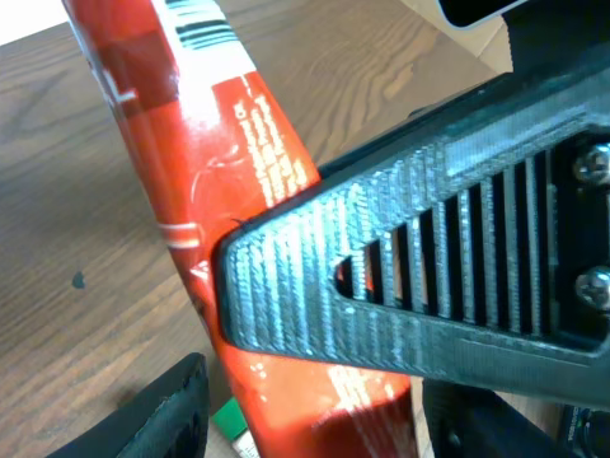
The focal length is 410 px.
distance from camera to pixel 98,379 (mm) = 333
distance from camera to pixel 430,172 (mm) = 60
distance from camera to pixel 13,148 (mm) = 405
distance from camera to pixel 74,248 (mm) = 377
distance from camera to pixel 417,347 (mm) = 62
